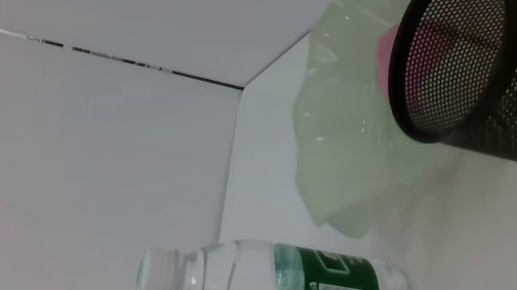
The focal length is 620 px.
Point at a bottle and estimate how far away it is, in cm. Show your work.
Location: (238, 283)
Edges: (137, 282), (407, 282)
Size in pixels = 407 - 137 = 270 px
True size ≈ 17.6 cm
Distance from the camera = focal length * true size / size in pixels = 620 * 17.6 / 270 = 40.4 cm
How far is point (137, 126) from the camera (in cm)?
86.8
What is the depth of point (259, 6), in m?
0.675
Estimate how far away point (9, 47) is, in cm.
83.1
